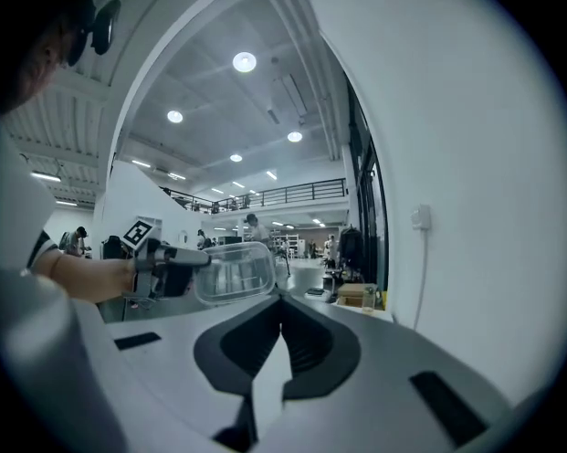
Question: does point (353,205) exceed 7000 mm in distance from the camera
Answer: no

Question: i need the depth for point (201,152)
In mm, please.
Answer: 5374

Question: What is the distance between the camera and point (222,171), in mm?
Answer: 6731

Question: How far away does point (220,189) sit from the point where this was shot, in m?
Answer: 7.364

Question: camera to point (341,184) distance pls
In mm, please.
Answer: 5538

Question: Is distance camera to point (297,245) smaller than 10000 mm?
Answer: yes

